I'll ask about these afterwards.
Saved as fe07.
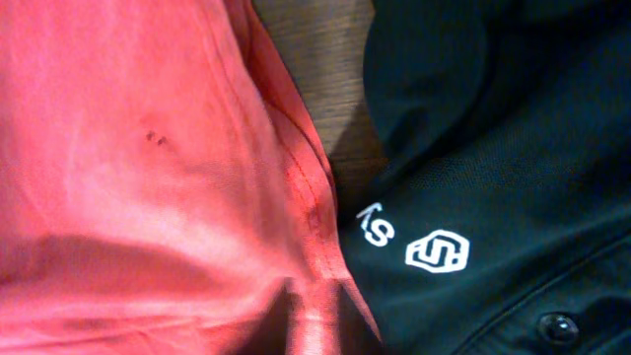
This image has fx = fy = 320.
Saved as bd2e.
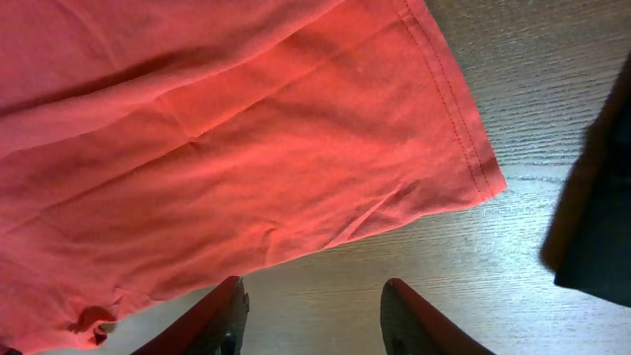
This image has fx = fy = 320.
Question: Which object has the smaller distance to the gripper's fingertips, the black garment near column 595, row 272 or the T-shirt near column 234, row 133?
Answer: the T-shirt

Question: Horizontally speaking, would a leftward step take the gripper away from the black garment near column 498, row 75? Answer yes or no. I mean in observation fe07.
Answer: yes

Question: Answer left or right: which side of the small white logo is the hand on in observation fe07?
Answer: left

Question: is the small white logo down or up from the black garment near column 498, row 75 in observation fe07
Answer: down

